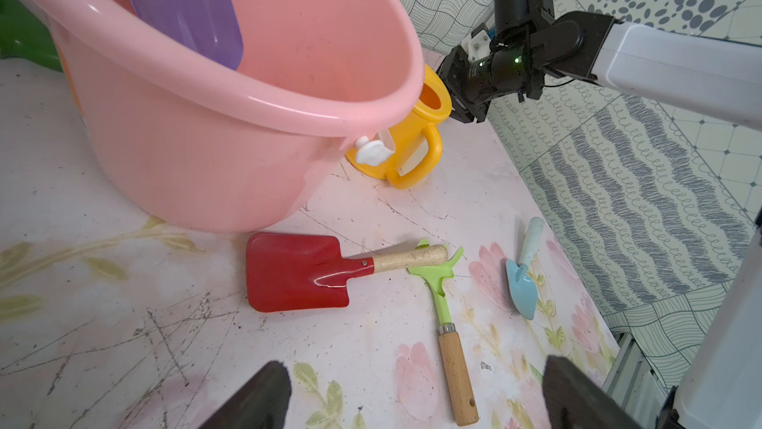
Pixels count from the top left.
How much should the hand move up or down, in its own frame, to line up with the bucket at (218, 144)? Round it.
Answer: The gripper should go 5 centimetres up.
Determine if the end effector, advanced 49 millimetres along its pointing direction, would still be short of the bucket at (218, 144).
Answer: yes
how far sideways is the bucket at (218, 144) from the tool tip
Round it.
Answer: For the bucket at (218, 144): 10 centimetres left.
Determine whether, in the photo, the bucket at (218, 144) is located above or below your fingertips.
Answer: In the photo, the bucket at (218, 144) is above the fingertips.
